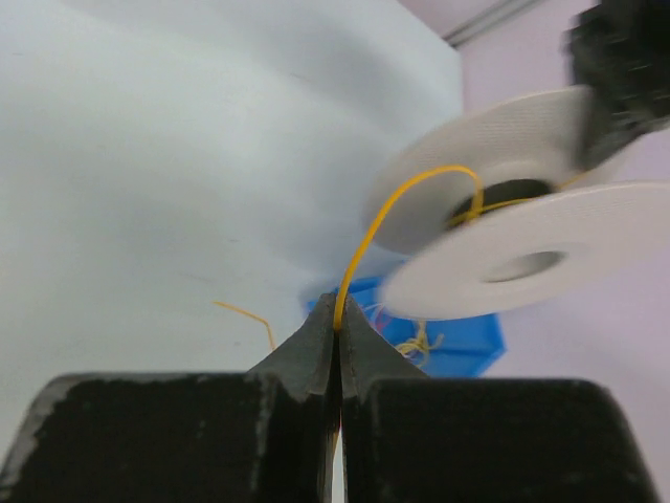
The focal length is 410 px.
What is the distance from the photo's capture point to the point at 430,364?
21.82 inches

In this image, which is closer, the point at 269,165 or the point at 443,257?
the point at 443,257

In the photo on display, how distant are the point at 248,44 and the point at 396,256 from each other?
1.089 feet

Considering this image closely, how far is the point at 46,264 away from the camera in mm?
312

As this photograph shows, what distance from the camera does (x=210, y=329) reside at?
0.393 metres

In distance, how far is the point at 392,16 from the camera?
26.59 inches

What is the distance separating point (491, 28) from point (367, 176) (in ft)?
1.531

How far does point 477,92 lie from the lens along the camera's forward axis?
2.600ft

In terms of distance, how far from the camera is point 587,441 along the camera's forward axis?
0.101 ft

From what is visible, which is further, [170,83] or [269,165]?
[269,165]

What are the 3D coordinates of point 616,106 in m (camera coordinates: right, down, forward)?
(0.138, -0.074, 0.202)

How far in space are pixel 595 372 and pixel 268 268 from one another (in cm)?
48.3

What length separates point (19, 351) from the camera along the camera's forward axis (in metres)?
0.294

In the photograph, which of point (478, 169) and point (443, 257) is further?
point (478, 169)

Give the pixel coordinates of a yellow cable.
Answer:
(387, 205)

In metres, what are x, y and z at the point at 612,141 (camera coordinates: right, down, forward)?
(0.156, -0.064, 0.231)

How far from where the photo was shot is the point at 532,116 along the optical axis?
23.1cm

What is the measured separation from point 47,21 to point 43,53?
0.098 feet
